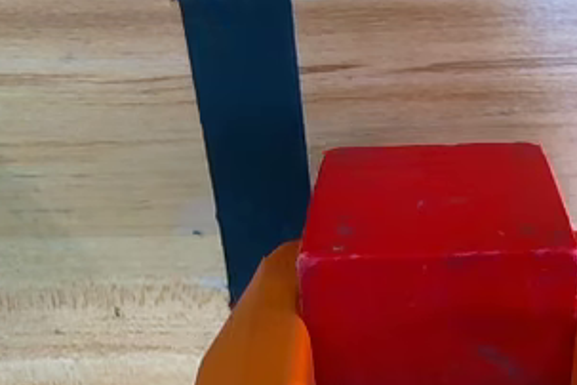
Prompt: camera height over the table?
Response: about 133 mm

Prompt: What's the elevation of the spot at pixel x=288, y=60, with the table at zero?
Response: about 0 mm

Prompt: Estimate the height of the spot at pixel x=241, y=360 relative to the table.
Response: about 54 mm

